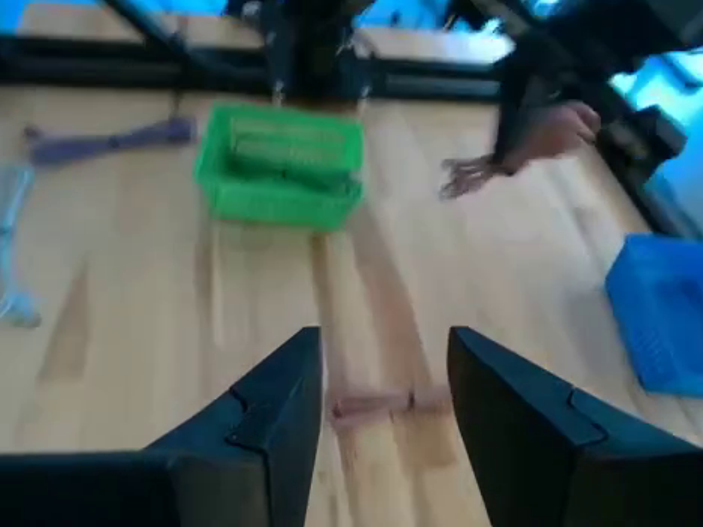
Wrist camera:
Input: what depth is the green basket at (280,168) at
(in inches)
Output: 18.9 in.
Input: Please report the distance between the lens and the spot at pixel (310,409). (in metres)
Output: 0.086 m.
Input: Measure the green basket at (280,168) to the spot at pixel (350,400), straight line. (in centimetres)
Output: 23.4 cm.
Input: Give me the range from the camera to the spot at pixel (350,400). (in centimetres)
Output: 37.9 cm.
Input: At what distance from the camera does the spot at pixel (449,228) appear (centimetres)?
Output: 51.7 cm.
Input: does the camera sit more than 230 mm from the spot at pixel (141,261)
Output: Yes.
